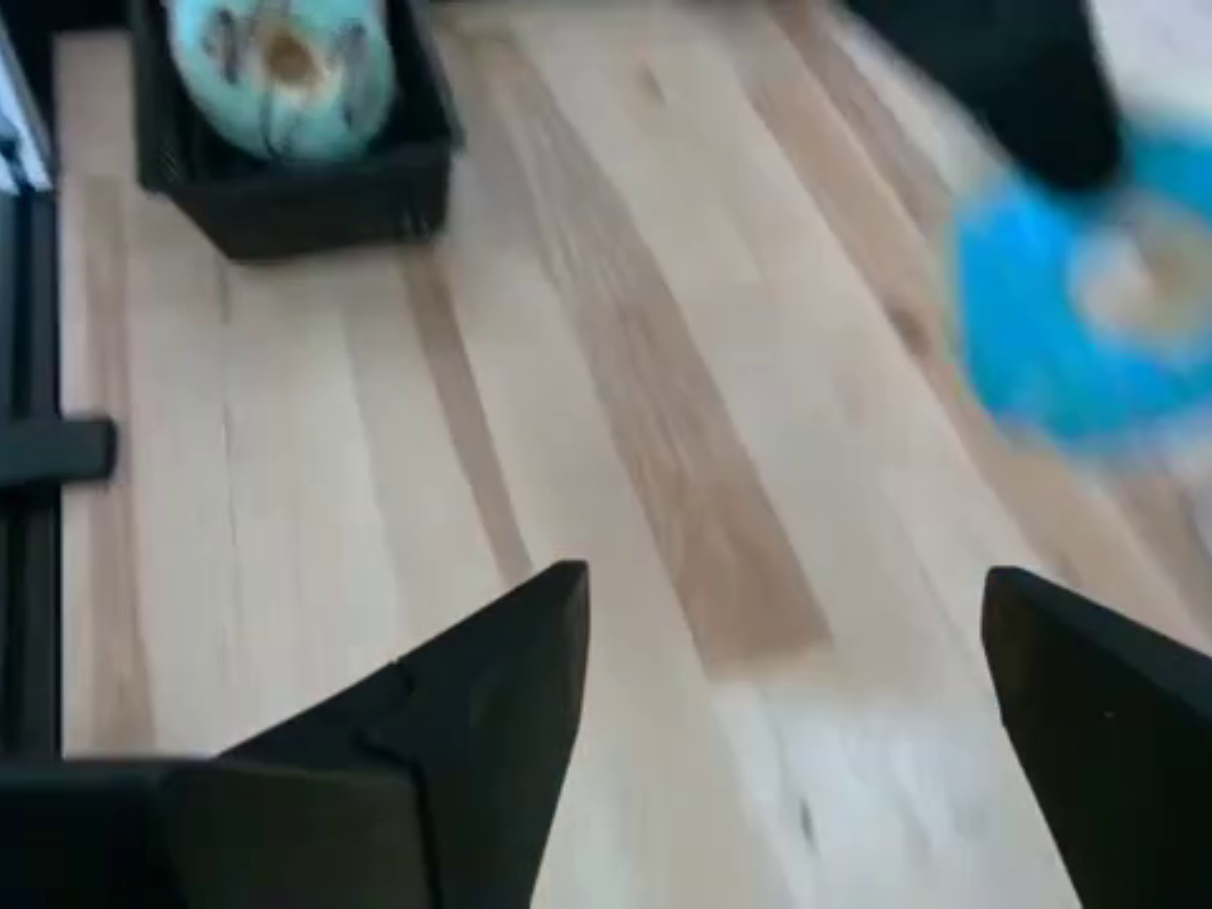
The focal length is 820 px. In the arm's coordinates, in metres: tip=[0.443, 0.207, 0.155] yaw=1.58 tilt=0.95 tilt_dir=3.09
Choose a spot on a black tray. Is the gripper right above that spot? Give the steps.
Black tray: at (309, 178)
Where the gripper would land: (701, 824)
Error right in the picture: about -0.155 m
Error up in the picture: about 0.211 m
Picture right, in the arm's axes = (cos(yaw), sin(yaw)) = (cos(1.58), sin(1.58)) = (-0.009, 1.000)
Picture up, in the arm's axes = (-sin(yaw), cos(yaw)) = (-1.000, -0.009)
Move = error right * picture right + error up * picture up = -0.155 * (-0.009, 1.000) + 0.211 * (-1.000, -0.009) = (-0.210, -0.157) m
Goal = tip + move = (0.443, 0.207) + (-0.210, -0.157) = (0.233, 0.050) m
Distance to move = sqrt((-0.210)^2 + (-0.157)^2) = 0.262 m
Lined up (within 0.02 m)? 0.262 >= 0.02, so no
